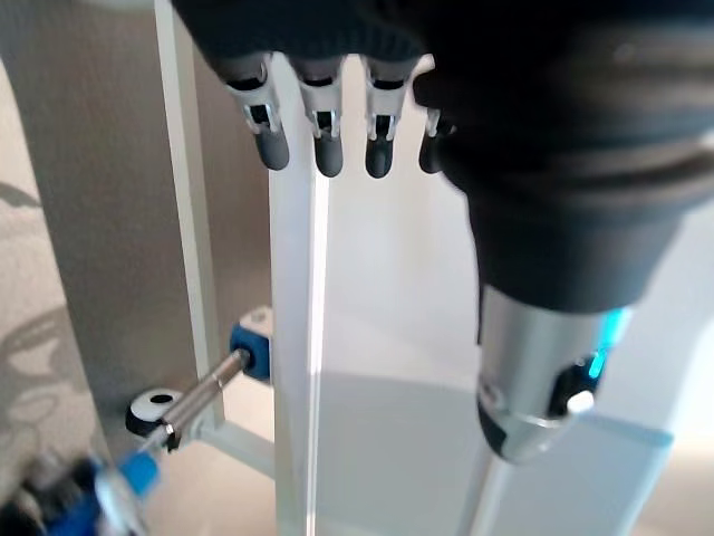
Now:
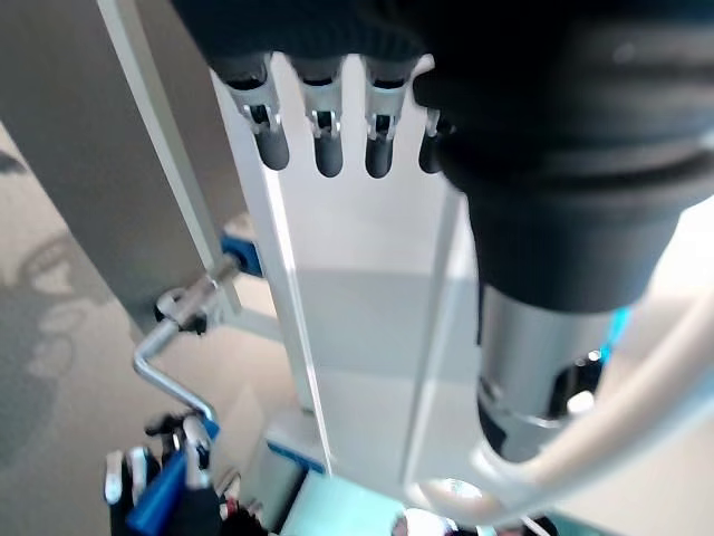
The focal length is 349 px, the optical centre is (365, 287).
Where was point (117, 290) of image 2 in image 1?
[93, 382]
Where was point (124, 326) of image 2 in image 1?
[90, 425]
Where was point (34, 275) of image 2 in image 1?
[14, 352]
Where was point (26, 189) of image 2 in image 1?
[37, 257]
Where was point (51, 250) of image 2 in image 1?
[41, 326]
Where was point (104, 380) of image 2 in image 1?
hidden
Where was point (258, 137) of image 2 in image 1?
on the gripper
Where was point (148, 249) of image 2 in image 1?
[142, 341]
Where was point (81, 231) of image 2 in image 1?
[80, 312]
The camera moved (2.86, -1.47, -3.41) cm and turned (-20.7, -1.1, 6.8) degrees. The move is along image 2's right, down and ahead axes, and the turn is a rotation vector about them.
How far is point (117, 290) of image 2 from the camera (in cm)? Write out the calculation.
Same point in image 1: (93, 382)
Lens distortion: small
Corrected for the turn = (93, 382) rotated by (20.7, 1.1, -6.8) degrees = (121, 283)
Disparity in y = 283 − 290 = -7 px, too small to triangulate
Estimated depth ≈ 59.8 cm
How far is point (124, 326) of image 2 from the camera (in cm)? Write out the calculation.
Same point in image 1: (90, 425)
Lens distortion: small
Corrected for the turn = (90, 425) rotated by (20.7, 1.1, -6.8) degrees = (132, 319)
Disparity in x = 132 − 124 = 8 px, too small to triangulate
Estimated depth ≈ 62.9 cm
